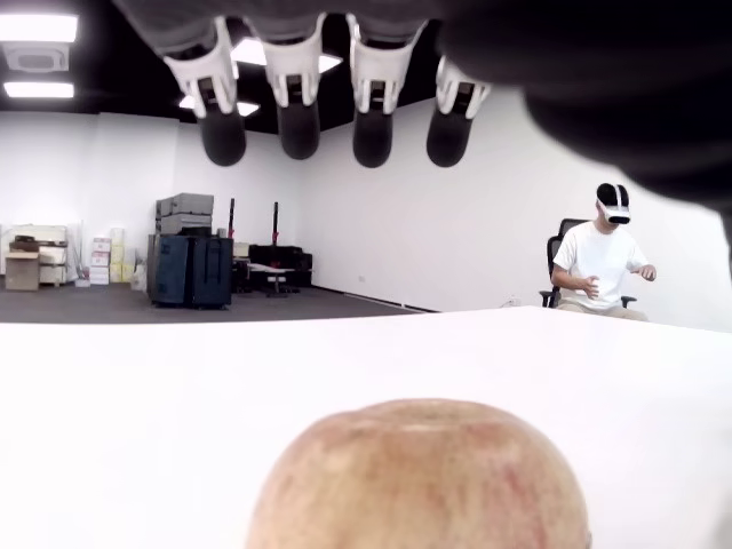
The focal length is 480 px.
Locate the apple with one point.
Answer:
(416, 474)

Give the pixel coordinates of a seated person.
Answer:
(599,257)

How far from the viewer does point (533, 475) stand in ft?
0.250
